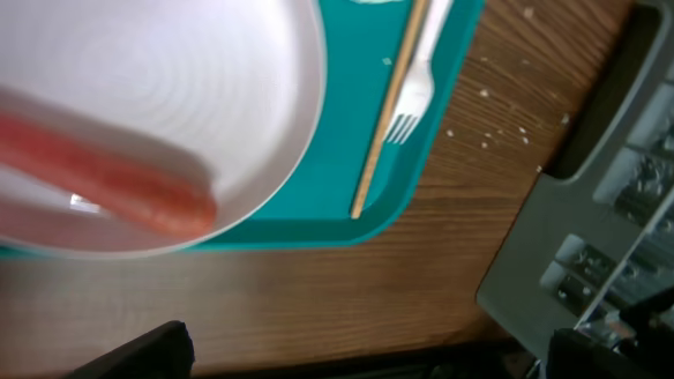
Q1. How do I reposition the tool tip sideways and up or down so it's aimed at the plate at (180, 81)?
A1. 93 mm to the left, 48 mm up

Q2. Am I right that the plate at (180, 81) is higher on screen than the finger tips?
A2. yes

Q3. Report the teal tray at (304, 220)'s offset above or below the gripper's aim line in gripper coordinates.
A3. 49 mm down

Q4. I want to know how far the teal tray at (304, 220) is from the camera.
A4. 261 mm

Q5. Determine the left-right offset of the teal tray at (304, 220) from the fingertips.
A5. 45 mm to the left

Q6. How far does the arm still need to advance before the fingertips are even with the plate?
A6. 122 mm

